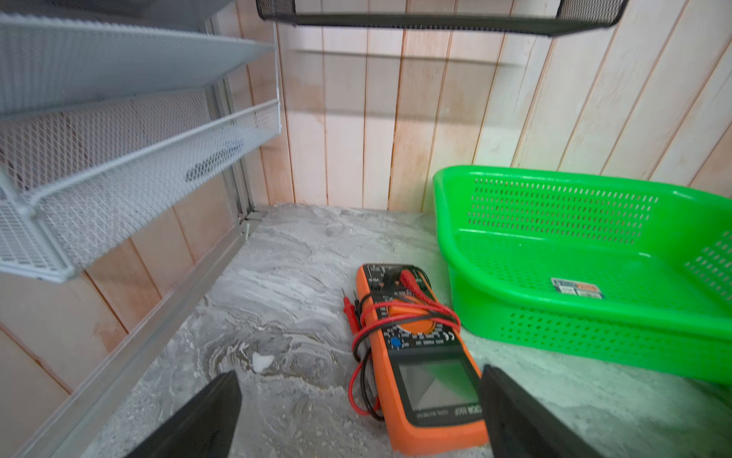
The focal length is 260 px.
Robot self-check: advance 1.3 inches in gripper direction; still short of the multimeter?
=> Yes
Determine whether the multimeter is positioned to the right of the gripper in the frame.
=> Yes
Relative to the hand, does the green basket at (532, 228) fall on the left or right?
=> Right
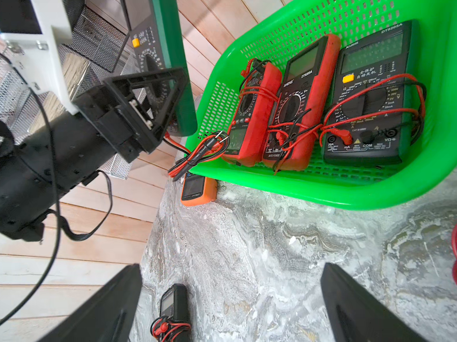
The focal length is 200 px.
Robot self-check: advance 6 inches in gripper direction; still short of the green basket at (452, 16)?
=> No
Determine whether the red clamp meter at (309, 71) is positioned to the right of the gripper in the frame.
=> Yes
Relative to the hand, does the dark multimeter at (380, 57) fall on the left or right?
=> Right
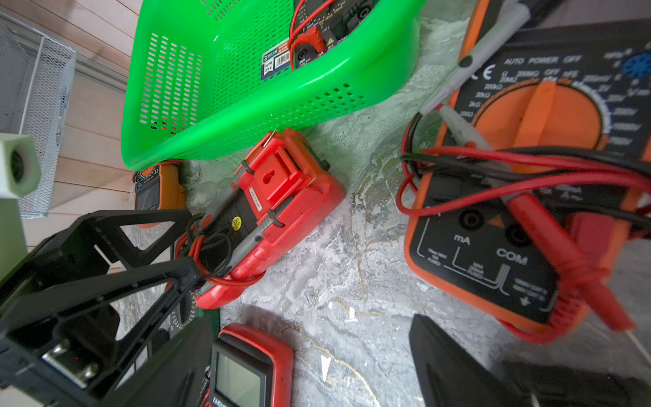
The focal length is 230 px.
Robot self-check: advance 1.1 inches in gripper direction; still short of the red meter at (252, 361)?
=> Yes
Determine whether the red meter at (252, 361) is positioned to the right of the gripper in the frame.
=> No
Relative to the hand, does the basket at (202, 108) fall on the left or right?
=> Left
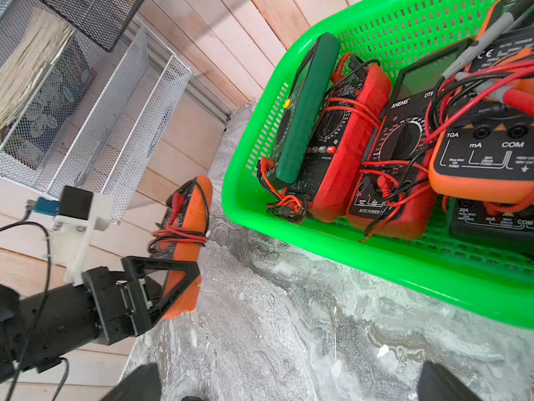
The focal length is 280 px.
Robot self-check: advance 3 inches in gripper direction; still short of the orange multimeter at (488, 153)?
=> Yes
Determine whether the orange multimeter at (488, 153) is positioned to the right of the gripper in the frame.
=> Yes
